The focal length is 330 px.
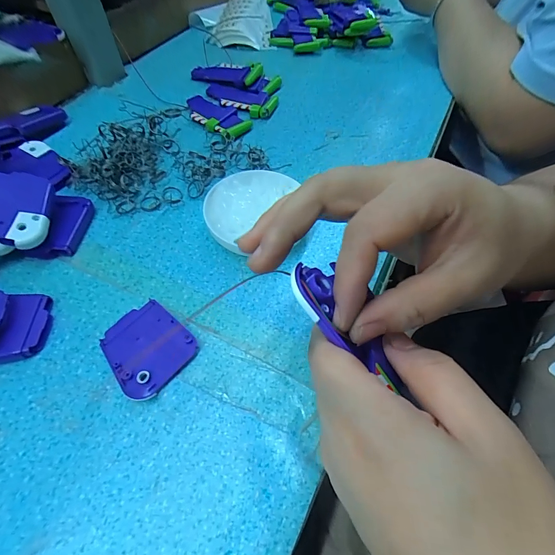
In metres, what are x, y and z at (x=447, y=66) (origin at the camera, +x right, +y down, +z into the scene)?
(0.223, -0.277, 0.432)

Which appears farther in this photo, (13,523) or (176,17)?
(176,17)

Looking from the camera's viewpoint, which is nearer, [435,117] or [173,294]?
[173,294]

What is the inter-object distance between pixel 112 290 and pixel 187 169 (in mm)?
144

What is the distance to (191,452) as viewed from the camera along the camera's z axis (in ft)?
0.640

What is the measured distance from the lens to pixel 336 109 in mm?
402

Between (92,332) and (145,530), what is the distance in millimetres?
128

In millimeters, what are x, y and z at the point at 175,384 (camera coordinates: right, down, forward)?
(-67, 71, 216)

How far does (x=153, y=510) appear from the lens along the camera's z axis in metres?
0.179

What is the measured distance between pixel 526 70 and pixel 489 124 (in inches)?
2.20

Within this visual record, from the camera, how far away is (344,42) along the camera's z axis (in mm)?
495

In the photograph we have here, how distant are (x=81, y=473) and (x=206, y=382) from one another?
8.3 cm

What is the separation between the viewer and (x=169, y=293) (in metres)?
0.254

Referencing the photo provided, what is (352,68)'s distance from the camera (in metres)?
0.470

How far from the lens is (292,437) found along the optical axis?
0.658 ft

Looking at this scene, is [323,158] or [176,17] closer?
[323,158]

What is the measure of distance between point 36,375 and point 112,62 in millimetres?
396

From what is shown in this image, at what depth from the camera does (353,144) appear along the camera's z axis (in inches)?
14.51

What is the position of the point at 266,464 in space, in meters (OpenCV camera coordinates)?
(-0.007, 0.110, 0.193)

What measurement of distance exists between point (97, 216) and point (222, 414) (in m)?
0.209

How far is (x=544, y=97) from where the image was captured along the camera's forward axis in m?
0.336

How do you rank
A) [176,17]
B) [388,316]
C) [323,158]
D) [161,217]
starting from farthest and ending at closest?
[176,17]
[323,158]
[161,217]
[388,316]

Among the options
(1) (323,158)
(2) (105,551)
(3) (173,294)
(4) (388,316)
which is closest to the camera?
(4) (388,316)
